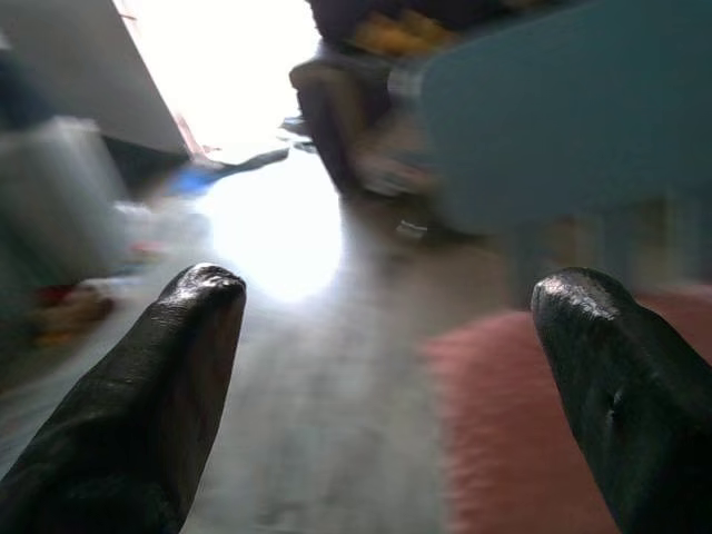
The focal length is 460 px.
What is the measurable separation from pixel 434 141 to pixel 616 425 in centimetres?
39.5

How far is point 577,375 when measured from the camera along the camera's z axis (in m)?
0.085

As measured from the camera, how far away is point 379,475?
2.682ft

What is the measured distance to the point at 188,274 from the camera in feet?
0.306

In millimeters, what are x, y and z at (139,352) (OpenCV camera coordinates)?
(-33, 12, 67)

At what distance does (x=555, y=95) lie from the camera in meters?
0.411

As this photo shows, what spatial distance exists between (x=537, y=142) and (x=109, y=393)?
44.4cm

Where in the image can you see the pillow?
(523, 423)

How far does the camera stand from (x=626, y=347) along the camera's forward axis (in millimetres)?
71

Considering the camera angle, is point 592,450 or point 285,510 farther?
point 285,510

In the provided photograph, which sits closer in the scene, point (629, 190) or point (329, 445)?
point (629, 190)

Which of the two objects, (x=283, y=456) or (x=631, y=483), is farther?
(x=283, y=456)

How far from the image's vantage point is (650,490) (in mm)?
66

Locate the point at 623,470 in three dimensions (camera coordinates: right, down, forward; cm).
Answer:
(4.2, 3.2, 7.1)

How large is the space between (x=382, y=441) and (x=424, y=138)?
61.9cm

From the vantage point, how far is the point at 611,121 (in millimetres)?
416

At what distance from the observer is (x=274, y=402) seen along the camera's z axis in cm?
98.8

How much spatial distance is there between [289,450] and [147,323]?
0.896 meters
